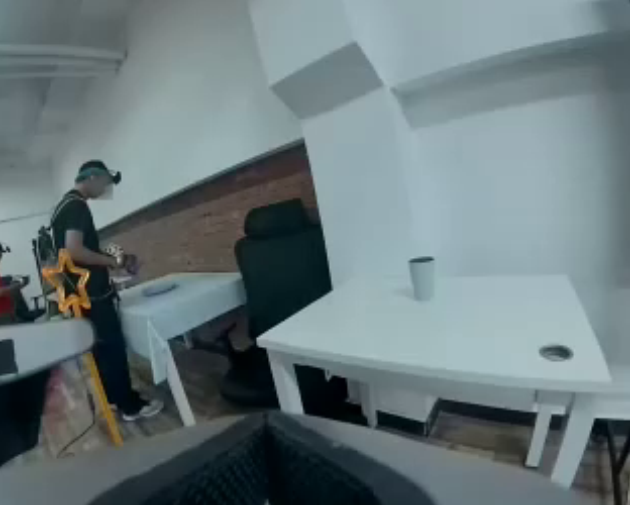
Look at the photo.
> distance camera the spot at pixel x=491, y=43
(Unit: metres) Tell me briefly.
0.84 metres, roughly.
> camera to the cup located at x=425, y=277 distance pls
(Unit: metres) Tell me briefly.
Roughly 0.87 metres.
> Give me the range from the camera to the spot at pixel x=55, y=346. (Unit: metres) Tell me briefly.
Maybe 0.14 metres.
